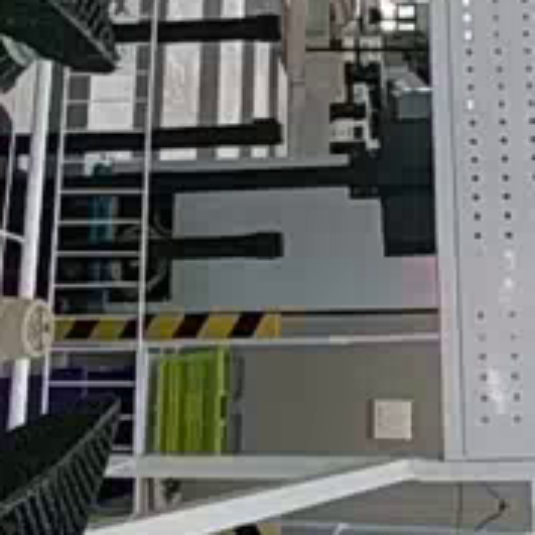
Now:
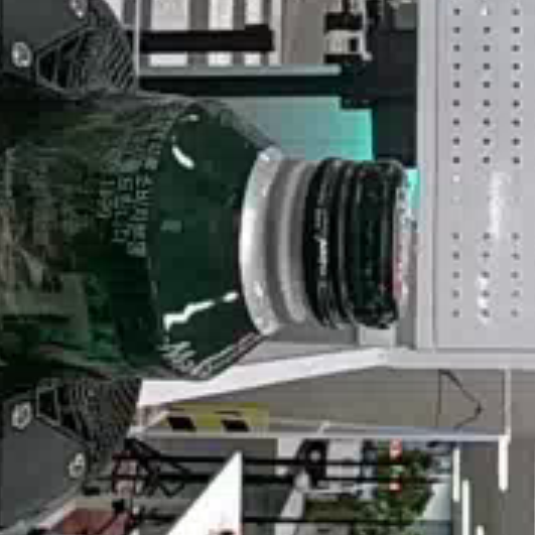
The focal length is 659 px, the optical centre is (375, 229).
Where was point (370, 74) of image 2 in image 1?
[378, 163]
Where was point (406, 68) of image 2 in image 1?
[412, 154]
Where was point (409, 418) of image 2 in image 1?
[428, 518]
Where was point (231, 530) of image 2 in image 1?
out of view
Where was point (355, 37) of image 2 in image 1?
[359, 125]
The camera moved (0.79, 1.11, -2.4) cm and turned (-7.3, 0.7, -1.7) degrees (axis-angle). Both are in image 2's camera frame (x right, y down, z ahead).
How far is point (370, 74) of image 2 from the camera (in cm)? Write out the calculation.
Same point in image 1: (378, 163)
Lens distortion: small
Corrected for the turn = (378, 163) rotated by (7.3, -0.7, 1.7) degrees = (373, 77)
Parallax in x = 373 - 370 = 3 px, too small to triangulate
Depth by eye ≈ 146.5 cm
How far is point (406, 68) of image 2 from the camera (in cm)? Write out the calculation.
Same point in image 1: (412, 154)
Lens distortion: small
Corrected for the turn = (412, 154) rotated by (7.3, -0.7, 1.7) degrees = (408, 68)
Parallax in x = 408 - 406 = 2 px, too small to triangulate
Depth by eye ≈ 149.0 cm
